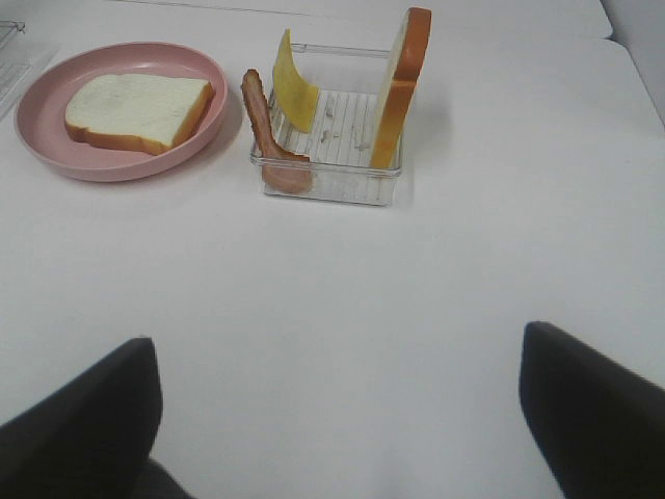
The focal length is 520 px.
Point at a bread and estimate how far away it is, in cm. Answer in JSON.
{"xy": [132, 111], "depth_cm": 51.4}
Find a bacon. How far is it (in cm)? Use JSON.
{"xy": [292, 181], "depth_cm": 46.5}
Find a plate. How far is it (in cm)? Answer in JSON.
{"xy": [40, 109], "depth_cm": 53.5}
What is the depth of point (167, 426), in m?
0.350
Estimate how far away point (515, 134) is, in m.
0.545
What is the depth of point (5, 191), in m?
0.483
